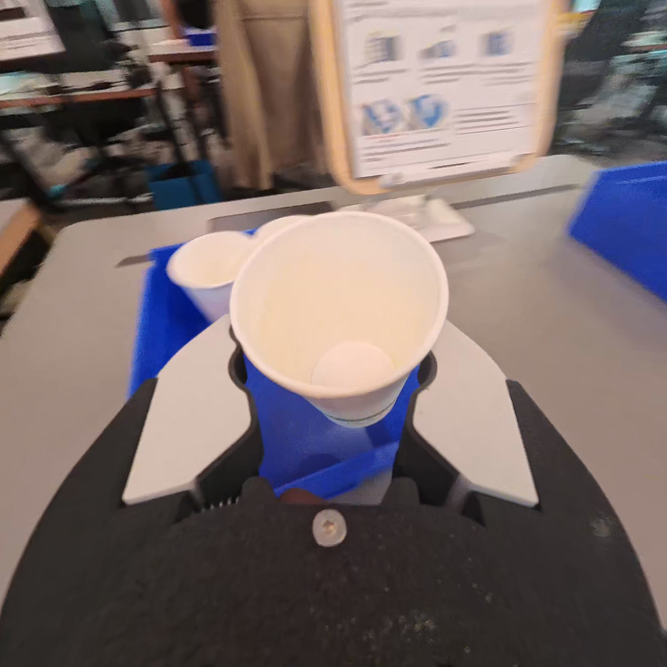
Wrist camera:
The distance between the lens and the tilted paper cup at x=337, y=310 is 0.162 m.
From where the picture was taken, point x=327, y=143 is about 0.359 m away.
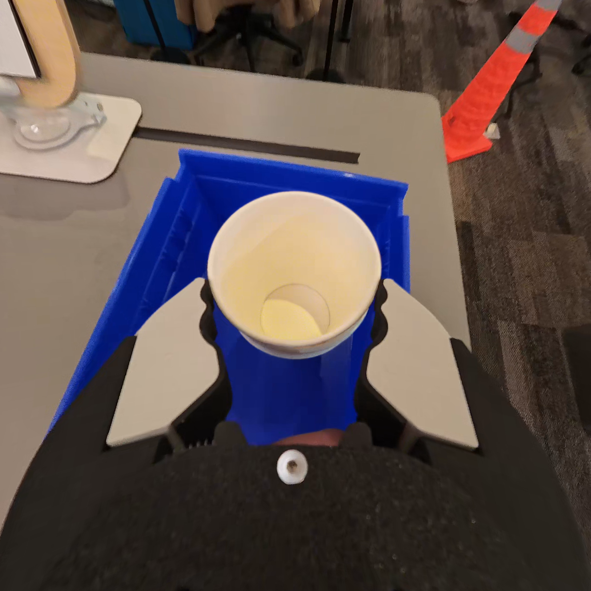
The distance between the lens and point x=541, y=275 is 1.137 m.
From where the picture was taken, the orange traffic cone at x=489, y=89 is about 1.126 m away.
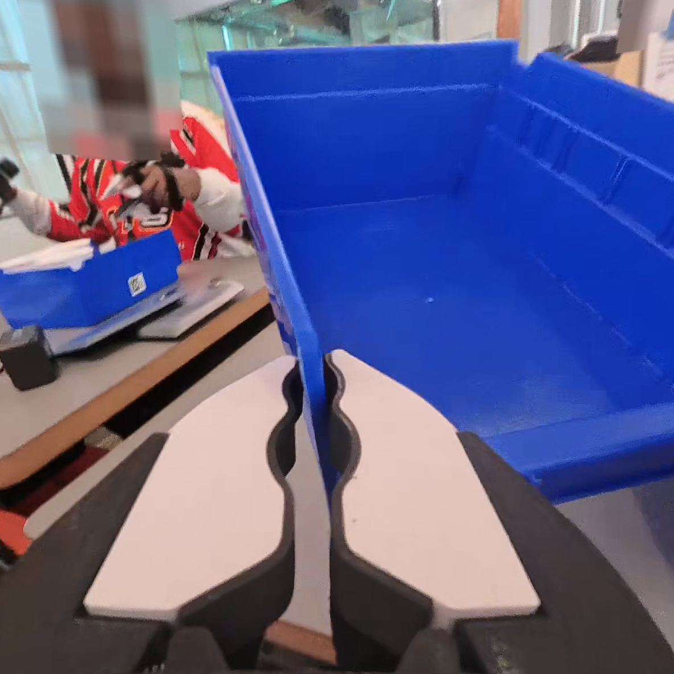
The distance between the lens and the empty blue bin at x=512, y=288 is 0.300 m.
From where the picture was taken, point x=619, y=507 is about 0.328 m away.
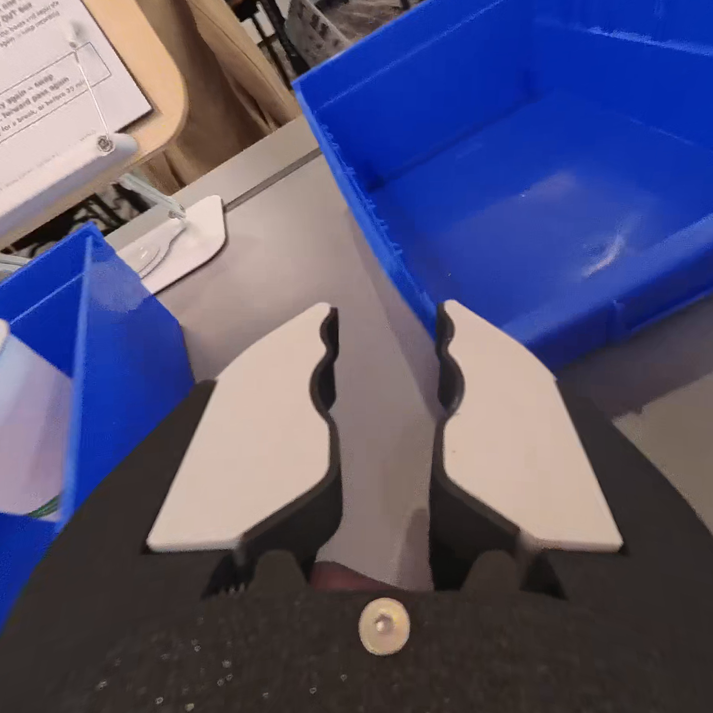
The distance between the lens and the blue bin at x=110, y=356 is 0.214 m.
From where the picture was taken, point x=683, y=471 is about 0.146 m away.
